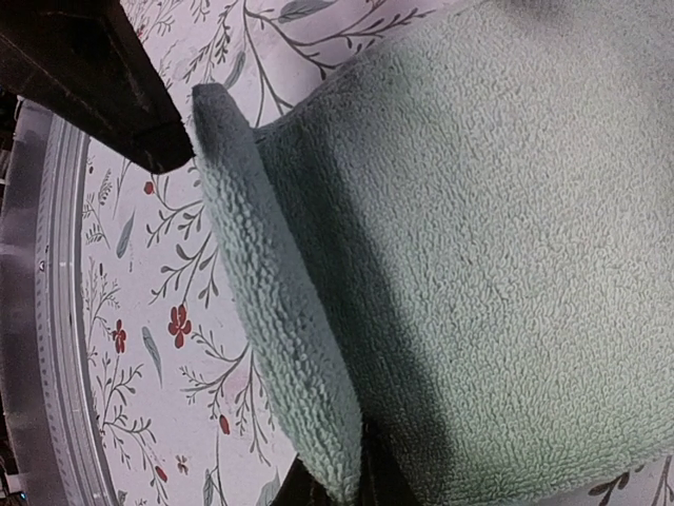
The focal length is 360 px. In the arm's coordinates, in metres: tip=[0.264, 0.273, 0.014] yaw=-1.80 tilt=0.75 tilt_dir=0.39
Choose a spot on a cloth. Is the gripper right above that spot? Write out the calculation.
Cloth: at (316, 401)
Going straight down, the gripper lands at: (343, 434)
Error right in the image ≈ 0.008 m, after correcting for the viewing angle (in raw pixels, the point is left of the landing spot)
Error up in the image ≈ 0.017 m
Image right, in the arm's axes = (cos(yaw), sin(yaw)) = (cos(-1.80), sin(-1.80)) = (-0.227, -0.974)
Image up, in the arm's axes = (-sin(yaw), cos(yaw)) = (0.974, -0.227)
Move = error right × image right + error up × image up = 0.008 × (-0.227, -0.974) + 0.017 × (0.974, -0.227) = (0.015, -0.012) m
Target = tip + move = (0.264, 0.273) + (0.015, -0.012) = (0.279, 0.261) m
Distance to move = √(0.015² + (-0.012)²) = 0.019 m
Lined up (within 0.02 m)? 0.019 < 0.02, so yes
